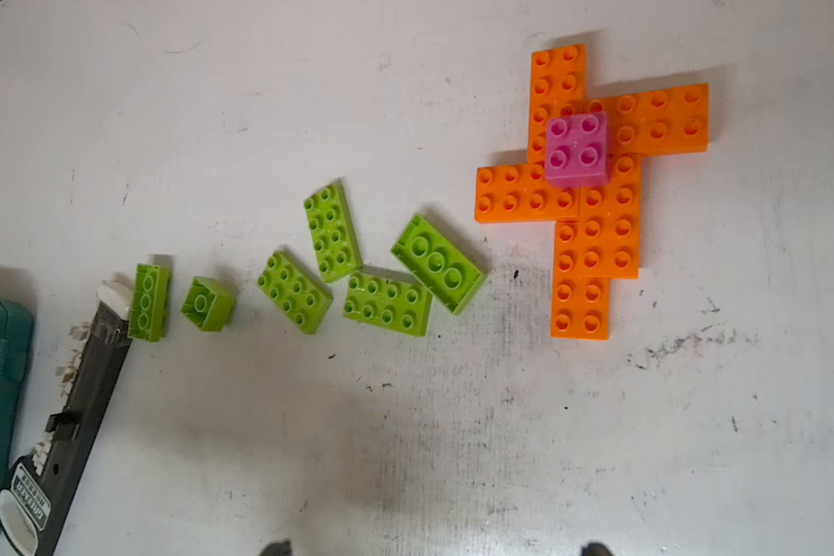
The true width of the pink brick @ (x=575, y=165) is 1.2 in.
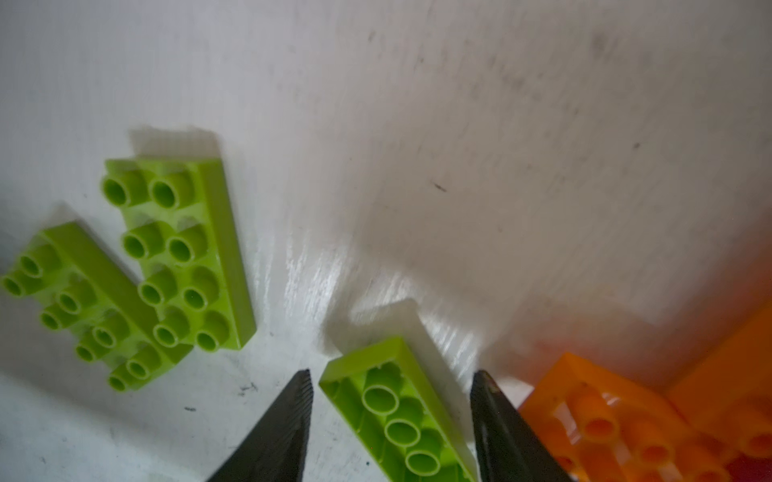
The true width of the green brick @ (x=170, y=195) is 1.3 in.
